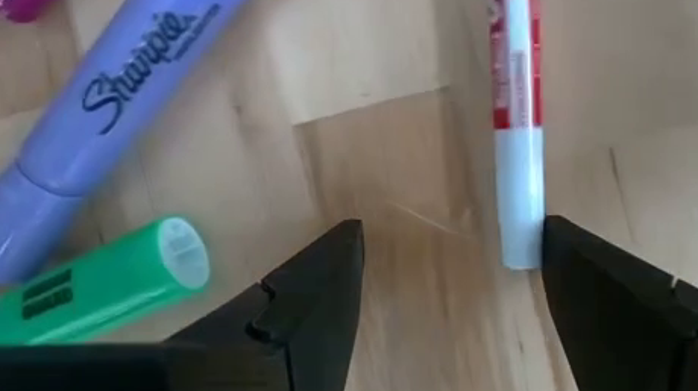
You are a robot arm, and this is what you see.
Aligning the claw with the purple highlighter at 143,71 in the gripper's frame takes 59mm to the left and 38mm up.
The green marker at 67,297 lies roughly 78mm from the fingertips.
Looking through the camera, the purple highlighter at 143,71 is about 90mm away.
